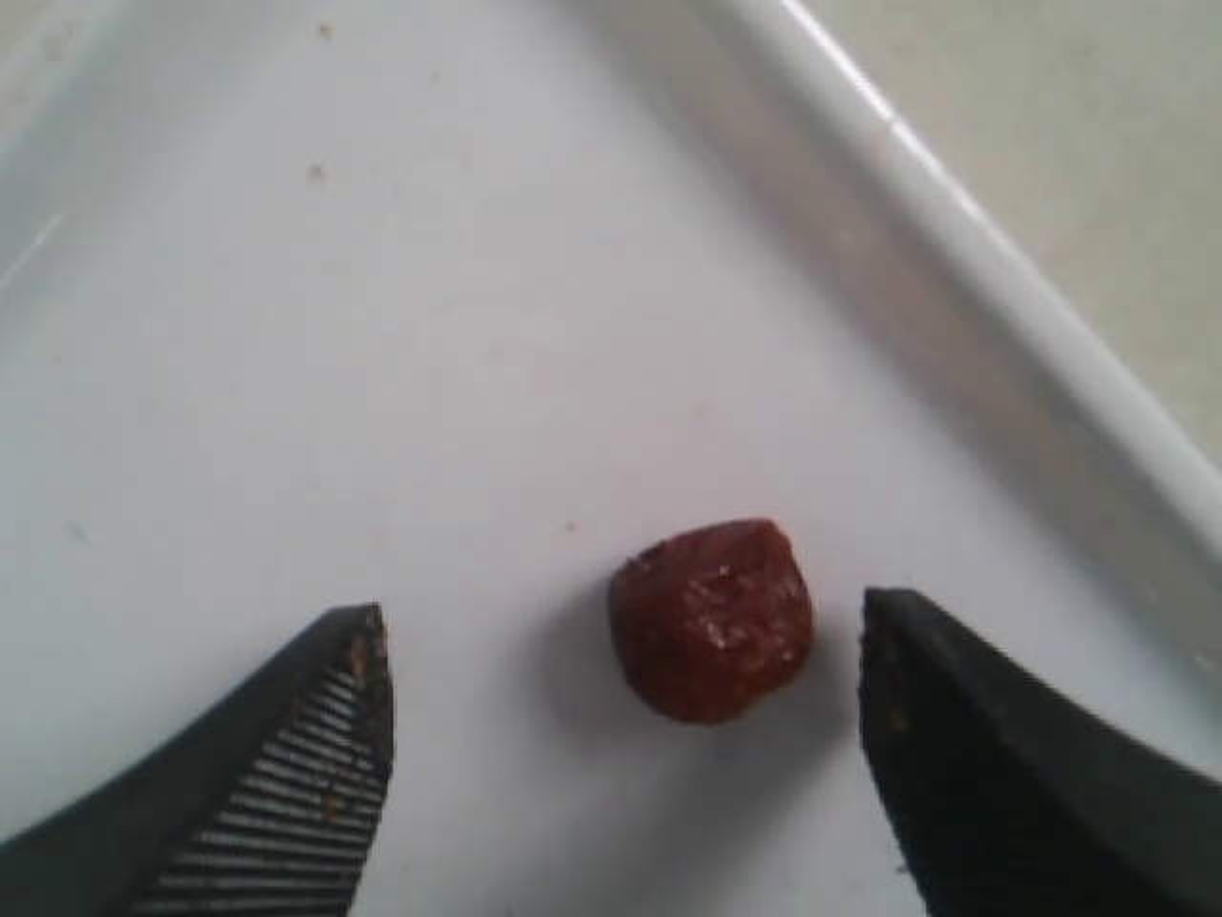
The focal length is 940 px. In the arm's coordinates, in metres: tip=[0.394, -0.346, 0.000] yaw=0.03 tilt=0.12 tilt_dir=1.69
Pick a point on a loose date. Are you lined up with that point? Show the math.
Loose date: pixel (711, 619)
Going straight down, the gripper lands at: (620, 666)
Gap right in the image ≈ 0.011 m
Gap up in the image ≈ 0.010 m
Image right, in the arm's axes = (cos(yaw), sin(yaw)) = (cos(0.03), sin(0.03)) = (1.000, 0.030)
Image up, in the arm's axes = (-sin(yaw), cos(yaw)) = (-0.030, 1.000)
Move = gap right × image right + gap up × image up = 0.011 × (1.000, 0.030) + 0.010 × (-0.030, 1.000) = (0.011, 0.010) m
New position = tip + move = (0.394, -0.346) + (0.011, 0.010) = (0.405, -0.336) m
Distance to move = √(0.011² + 0.010²) = 0.015 m
Lined up (within 0.02 m)? 0.015 < 0.02, so yes
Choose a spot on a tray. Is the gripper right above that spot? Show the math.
Tray: pixel (917, 191)
Going straight down, the gripper lands at: (620, 666)
Gap right in the image ≈ 0.037 m
Gap up in the image ≈ 0.059 m
Image right, in the arm's axes = (cos(yaw), sin(yaw)) = (cos(0.03), sin(0.03)) = (1.000, 0.030)
Image up, in the arm's axes = (-sin(yaw), cos(yaw)) = (-0.030, 1.000)
Move = gap right × image right + gap up × image up = 0.037 × (1.000, 0.030) + 0.059 × (-0.030, 1.000) = (0.035, 0.060) m
New position = tip + move = (0.394, -0.346) + (0.035, 0.060) = (0.429, -0.286) m
Distance to move = √(0.035² + 0.060²) = 0.069 m
Lined up (within 0.02 m)? 0.069 ≥ 0.02, so no
